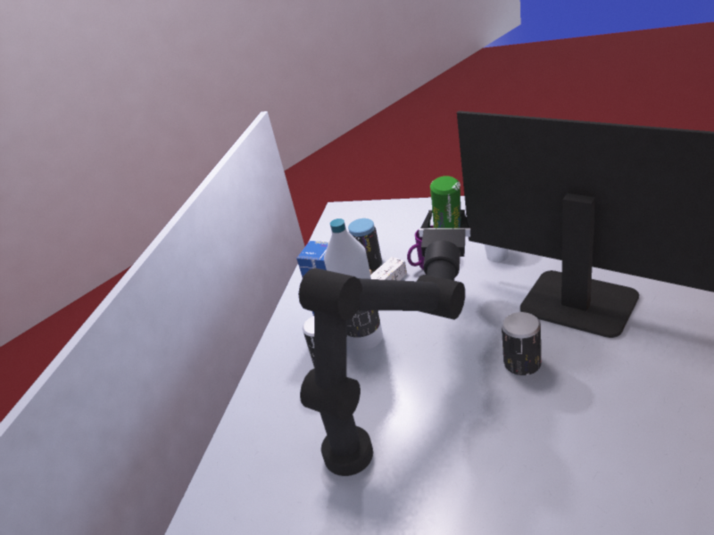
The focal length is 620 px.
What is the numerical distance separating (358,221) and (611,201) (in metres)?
0.628

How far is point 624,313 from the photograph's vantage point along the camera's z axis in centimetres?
130.8

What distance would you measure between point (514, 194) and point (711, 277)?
0.401 metres

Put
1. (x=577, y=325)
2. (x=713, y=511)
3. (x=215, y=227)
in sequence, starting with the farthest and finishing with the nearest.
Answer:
(x=215, y=227)
(x=577, y=325)
(x=713, y=511)

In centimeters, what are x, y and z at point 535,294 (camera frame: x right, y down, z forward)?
(40.7, 6.2, 140.8)

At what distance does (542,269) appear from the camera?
58.77 inches

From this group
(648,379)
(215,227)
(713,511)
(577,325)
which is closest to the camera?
(713,511)

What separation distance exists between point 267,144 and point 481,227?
2.430 feet

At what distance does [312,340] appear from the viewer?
1.271m

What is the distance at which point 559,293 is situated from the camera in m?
1.396

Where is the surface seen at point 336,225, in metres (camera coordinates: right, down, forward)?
(-0.042, -0.084, 1.226)

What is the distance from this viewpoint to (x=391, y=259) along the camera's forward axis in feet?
5.145

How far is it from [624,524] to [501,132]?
0.735m

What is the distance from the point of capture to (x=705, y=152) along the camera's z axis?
103.3 centimetres

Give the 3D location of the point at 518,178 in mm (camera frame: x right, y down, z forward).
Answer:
(334, -183, 1274)

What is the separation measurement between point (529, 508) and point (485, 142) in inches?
27.66

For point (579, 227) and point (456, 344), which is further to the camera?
point (456, 344)

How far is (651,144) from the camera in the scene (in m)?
1.076

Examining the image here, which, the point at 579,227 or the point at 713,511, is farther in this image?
the point at 579,227

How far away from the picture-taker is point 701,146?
1.032m

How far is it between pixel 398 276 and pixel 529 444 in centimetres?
57.3

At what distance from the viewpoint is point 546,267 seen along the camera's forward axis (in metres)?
1.495
